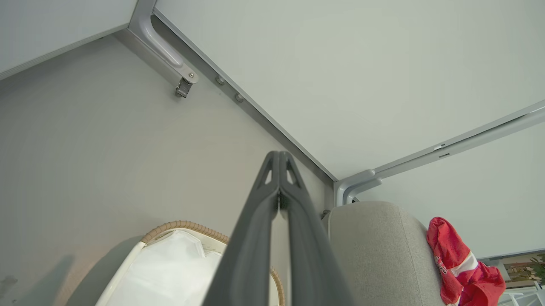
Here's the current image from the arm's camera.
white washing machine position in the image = No white washing machine visible
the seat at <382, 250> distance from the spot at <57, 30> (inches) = 34.1
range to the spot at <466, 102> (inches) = 25.0
